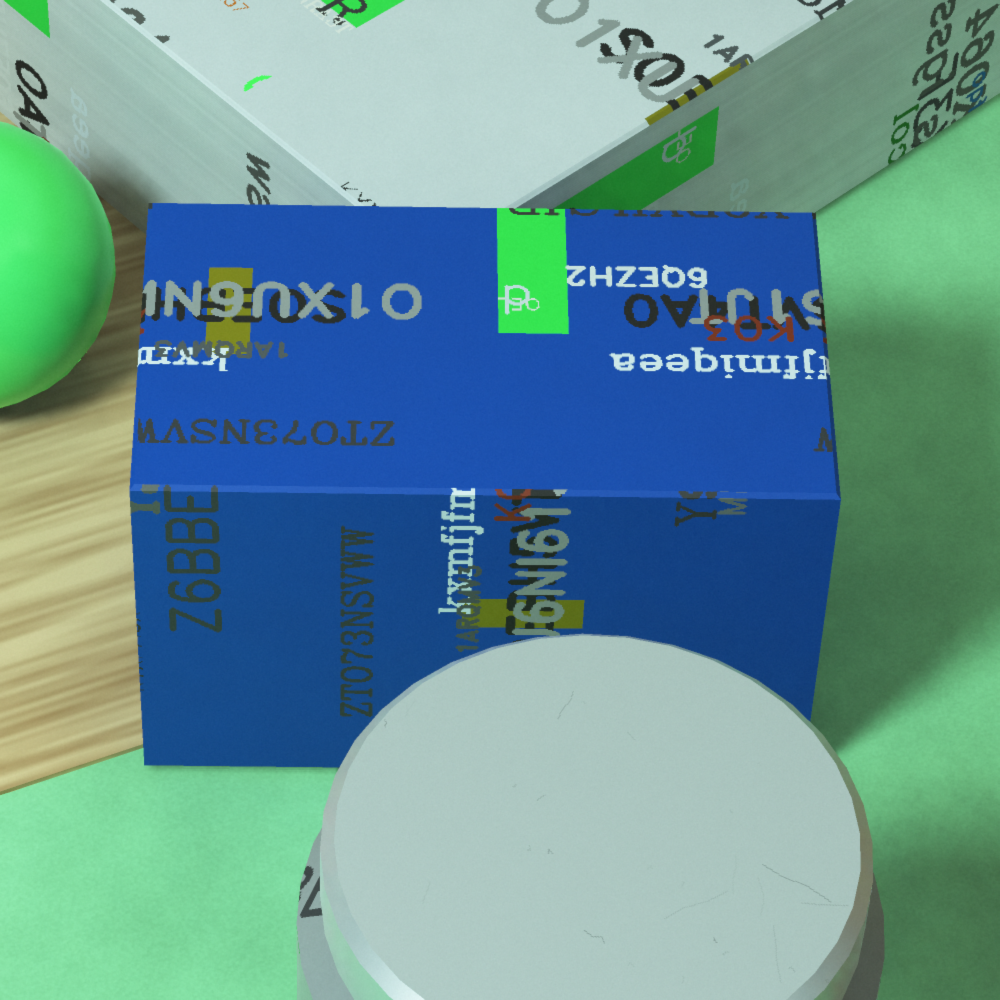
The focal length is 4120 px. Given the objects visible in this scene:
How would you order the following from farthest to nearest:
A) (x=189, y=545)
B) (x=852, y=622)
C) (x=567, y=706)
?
(x=852, y=622) > (x=189, y=545) > (x=567, y=706)

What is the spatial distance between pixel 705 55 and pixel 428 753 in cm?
24.0

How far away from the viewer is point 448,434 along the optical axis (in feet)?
2.319

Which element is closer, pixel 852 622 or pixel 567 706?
pixel 567 706

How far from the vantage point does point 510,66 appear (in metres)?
0.798

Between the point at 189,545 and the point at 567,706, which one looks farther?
the point at 189,545

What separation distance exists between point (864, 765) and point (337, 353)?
0.421 feet

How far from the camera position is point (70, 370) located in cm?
80.0

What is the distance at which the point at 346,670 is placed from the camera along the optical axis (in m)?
0.733

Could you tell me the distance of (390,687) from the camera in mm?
737

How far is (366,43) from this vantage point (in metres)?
0.801

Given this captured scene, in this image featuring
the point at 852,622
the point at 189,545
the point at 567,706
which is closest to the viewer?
the point at 567,706

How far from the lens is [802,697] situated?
2.428ft

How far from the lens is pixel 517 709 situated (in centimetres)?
60.9

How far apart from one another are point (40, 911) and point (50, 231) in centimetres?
13.2

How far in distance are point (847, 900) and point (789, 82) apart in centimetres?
26.8

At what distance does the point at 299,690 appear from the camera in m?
0.737

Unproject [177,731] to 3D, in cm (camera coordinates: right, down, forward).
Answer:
(-5.8, 4.2, 74.6)

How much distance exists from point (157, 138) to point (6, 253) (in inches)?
2.33

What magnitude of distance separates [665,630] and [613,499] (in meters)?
0.036

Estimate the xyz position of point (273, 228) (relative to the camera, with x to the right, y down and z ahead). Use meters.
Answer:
(-0.041, -0.049, 0.739)

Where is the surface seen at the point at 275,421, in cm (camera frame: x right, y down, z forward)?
(-3.9, -1.3, 70.8)

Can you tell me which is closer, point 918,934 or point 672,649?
point 672,649
